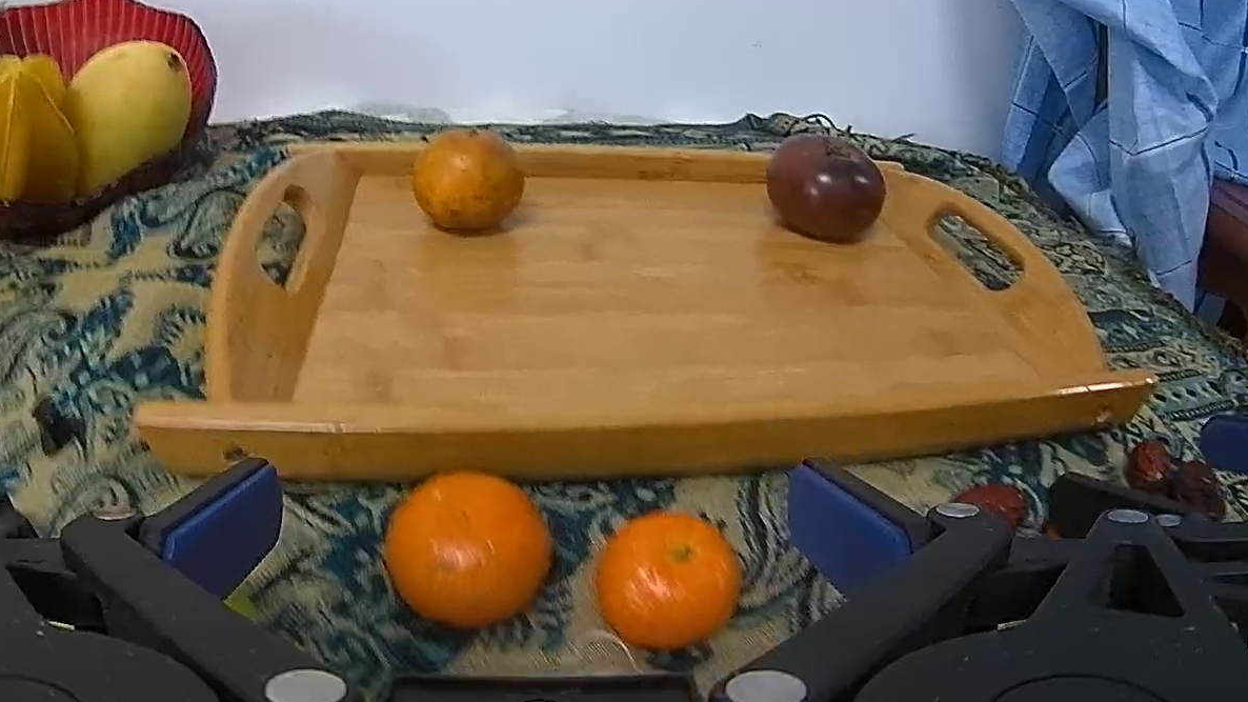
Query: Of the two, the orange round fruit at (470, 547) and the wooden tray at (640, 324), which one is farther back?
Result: wooden tray
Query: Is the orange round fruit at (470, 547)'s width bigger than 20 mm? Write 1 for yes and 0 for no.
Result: 1
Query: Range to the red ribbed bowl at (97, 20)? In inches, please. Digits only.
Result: 19.4
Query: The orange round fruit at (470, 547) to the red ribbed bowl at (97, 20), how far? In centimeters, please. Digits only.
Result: 50.8
